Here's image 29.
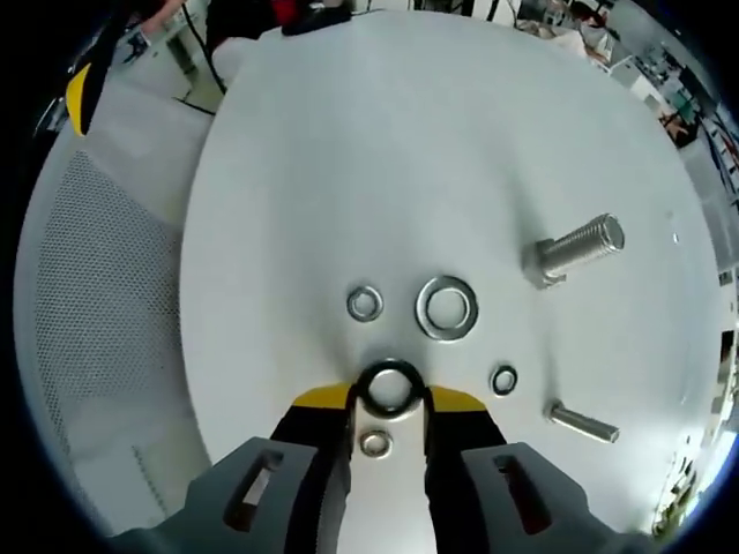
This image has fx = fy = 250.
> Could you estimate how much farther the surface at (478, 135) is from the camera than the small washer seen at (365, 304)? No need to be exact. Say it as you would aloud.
Twenty-two millimetres
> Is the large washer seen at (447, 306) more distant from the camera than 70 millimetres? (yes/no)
Yes
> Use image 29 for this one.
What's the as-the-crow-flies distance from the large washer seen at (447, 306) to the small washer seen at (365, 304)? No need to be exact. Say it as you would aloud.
Forty-three millimetres
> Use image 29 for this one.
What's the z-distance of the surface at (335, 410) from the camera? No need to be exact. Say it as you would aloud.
Eighty millimetres
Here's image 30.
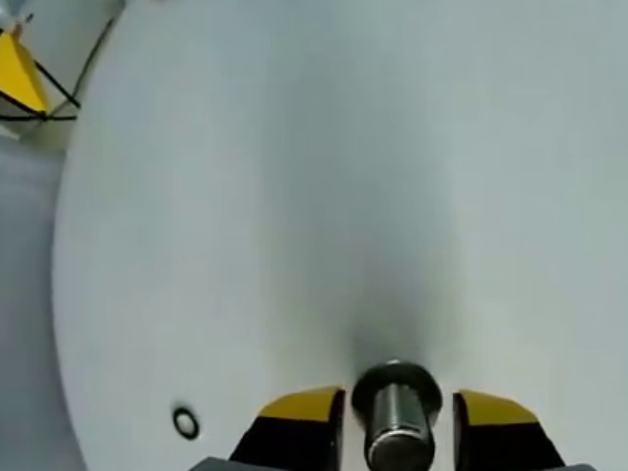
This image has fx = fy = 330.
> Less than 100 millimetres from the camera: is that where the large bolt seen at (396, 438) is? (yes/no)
Yes
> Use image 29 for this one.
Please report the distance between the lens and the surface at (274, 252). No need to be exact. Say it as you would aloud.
One hundred thirty-three millimetres
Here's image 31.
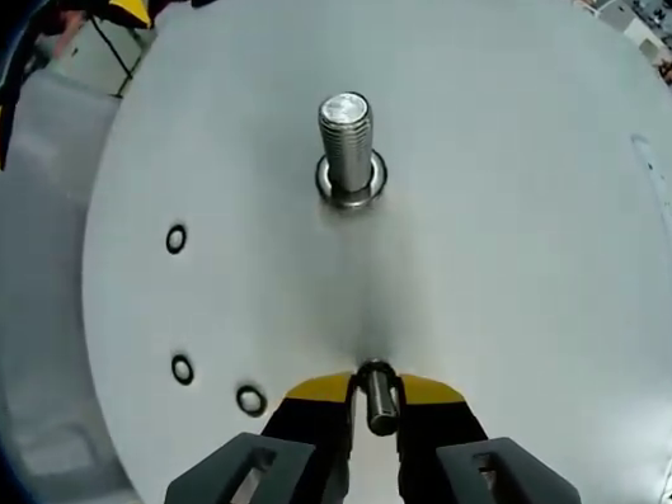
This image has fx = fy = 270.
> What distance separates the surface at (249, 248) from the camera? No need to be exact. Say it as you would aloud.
One hundred forty-four millimetres
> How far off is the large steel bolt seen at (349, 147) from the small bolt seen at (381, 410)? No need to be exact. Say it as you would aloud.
Ninety-three millimetres
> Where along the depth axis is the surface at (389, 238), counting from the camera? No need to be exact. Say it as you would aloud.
One hundred thirty-eight millimetres
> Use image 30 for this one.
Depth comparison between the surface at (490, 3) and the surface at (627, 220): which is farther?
The surface at (490, 3)
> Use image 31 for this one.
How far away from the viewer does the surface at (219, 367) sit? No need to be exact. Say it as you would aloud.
One hundred thirty-two millimetres
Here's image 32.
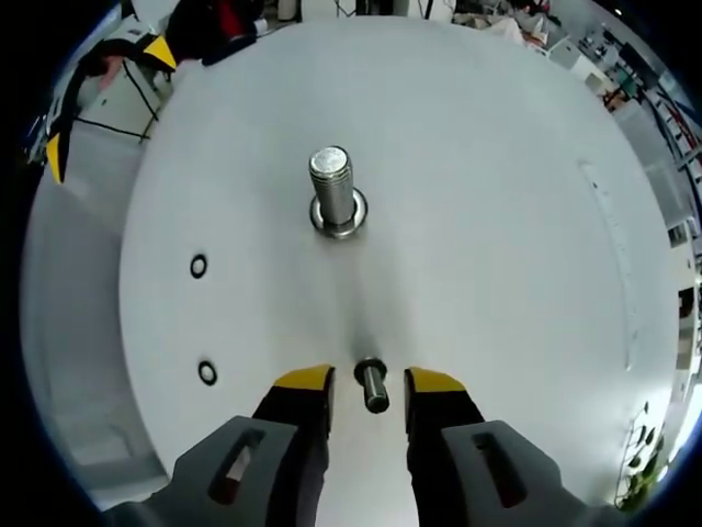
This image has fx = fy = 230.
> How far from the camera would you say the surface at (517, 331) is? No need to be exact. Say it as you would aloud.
One hundred thirty-nine millimetres
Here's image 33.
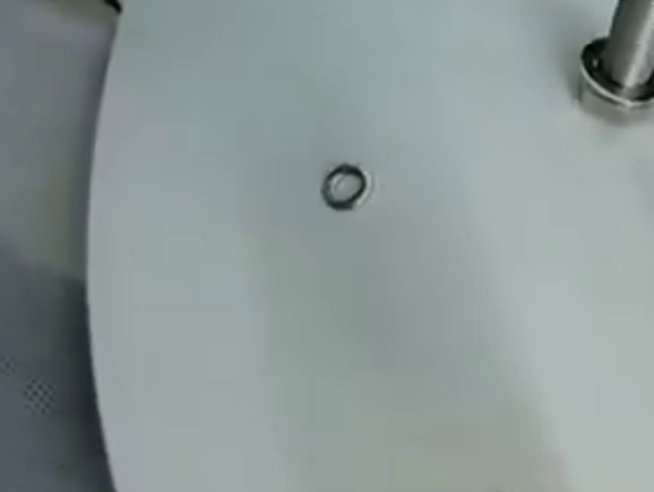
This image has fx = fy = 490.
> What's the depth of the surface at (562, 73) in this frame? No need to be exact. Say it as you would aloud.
One hundred seventy-six millimetres
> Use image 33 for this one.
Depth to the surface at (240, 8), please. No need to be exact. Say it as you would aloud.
Two hundred fifty-four millimetres
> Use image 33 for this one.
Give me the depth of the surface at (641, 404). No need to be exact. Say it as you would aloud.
One hundred twenty-three millimetres
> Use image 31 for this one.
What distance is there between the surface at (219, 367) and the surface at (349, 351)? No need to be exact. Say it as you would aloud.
Seventy-five millimetres
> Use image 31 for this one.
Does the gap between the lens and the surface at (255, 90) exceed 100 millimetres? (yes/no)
Yes
